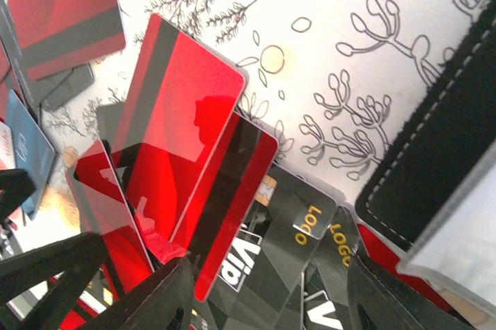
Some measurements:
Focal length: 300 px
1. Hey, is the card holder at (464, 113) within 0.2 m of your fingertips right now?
yes
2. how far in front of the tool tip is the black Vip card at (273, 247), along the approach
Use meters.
0.015 m
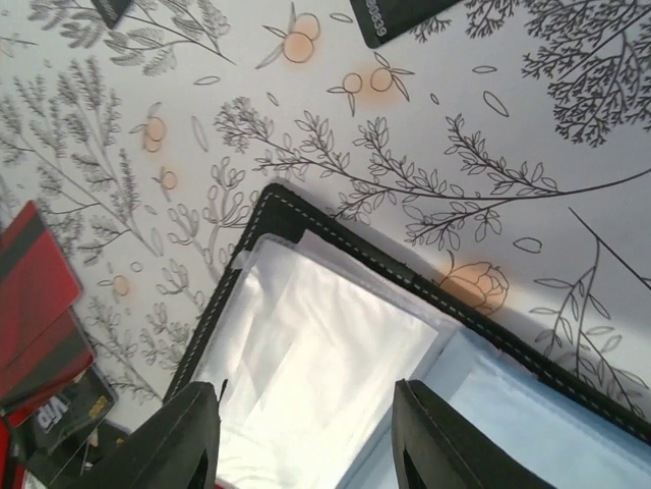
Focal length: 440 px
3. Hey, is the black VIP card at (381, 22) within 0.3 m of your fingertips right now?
yes
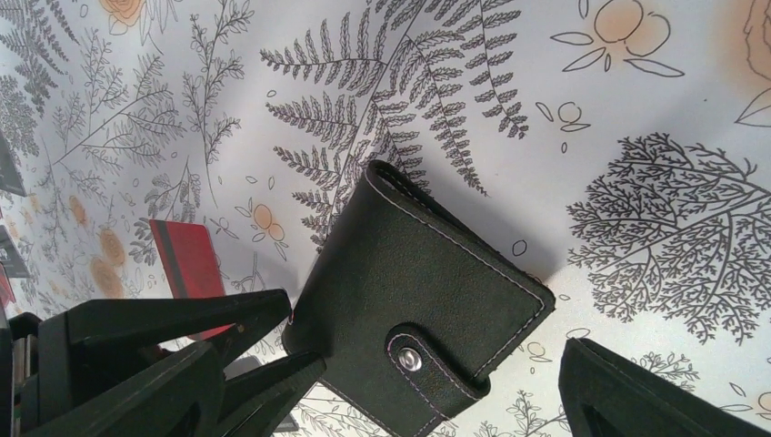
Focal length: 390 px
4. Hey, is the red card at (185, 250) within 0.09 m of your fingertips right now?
no
